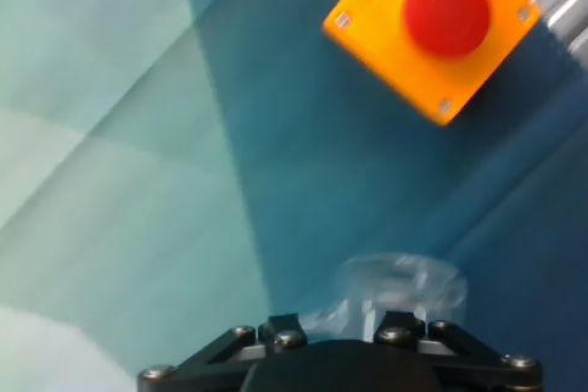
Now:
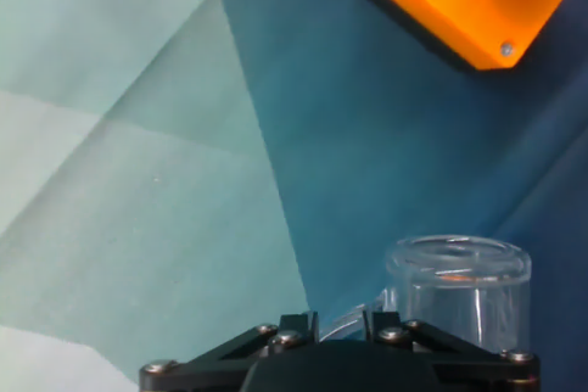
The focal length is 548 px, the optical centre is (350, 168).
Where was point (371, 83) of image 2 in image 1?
[335, 116]
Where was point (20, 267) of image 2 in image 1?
[10, 260]
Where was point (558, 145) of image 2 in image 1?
[508, 183]
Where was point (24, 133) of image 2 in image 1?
[20, 143]
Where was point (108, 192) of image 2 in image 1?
[91, 200]
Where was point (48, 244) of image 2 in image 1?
[36, 241]
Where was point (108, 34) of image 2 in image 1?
[98, 60]
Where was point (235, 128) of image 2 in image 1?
[207, 149]
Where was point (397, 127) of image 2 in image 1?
[357, 157]
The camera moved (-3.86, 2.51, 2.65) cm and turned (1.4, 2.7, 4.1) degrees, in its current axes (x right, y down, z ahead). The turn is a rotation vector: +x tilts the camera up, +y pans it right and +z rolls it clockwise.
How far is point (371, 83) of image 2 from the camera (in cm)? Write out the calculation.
In image 1: (335, 116)
Lens distortion: small
With the camera's turn undone = (335, 116) rotated by (-1.4, -2.7, -4.1) degrees = (306, 131)
Disparity in x = 306 - 371 = -65 px
Pixels from centre = 306 - 350 = -44 px
Depth = (focal length * move right - pixels from centre * move ahead) / disparity = (548 * (-3.86) - (-44) * 2.65) / (-65) = (-2115.28 - (-116.6)) / (-65) = -1998.68 / (-65) = 30.7 cm
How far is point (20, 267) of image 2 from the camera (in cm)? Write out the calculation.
In image 1: (10, 260)
Lens distortion: small
With the camera's turn undone = (10, 260) rotated by (-1.4, -2.7, -4.1) degrees = (-20, 303)
Disparity in x = -20 - 20 = -40 px
Pixels from centre = -20 - 350 = -370 px
Depth = (focal length * move right - pixels from centre * move ahead) / disparity = (548 * (-3.86) - (-370) * 2.65) / (-40) = (-2115.28 - (-980.5)) / (-40) = -1134.78 / (-40) = 28.4 cm
